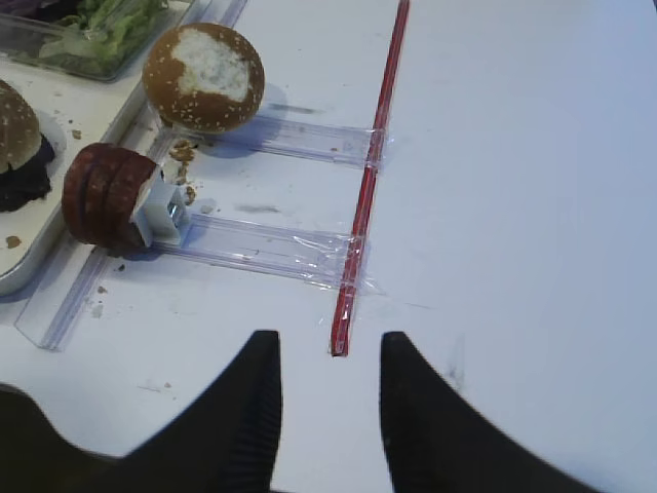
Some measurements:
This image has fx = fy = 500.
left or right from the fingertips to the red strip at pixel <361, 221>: right
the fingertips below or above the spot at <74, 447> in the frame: above
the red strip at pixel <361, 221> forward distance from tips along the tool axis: 24 centimeters
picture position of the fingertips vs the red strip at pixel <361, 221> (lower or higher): lower
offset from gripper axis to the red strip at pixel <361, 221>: right: 2 centimeters, down: 5 centimeters
